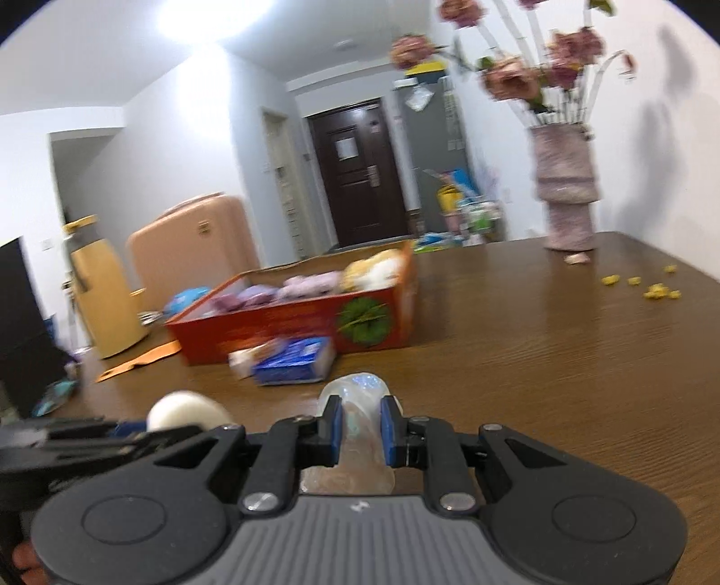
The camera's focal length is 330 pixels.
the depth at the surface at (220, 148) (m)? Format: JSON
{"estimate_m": 2.48}

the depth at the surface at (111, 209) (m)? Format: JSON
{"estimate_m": 2.89}

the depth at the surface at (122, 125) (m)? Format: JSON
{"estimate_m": 2.42}

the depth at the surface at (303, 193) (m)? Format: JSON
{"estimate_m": 3.94}

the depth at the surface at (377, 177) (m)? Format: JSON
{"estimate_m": 4.42}

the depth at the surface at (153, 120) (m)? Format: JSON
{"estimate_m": 2.40}

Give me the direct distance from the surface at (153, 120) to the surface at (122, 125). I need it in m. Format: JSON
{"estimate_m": 0.52}

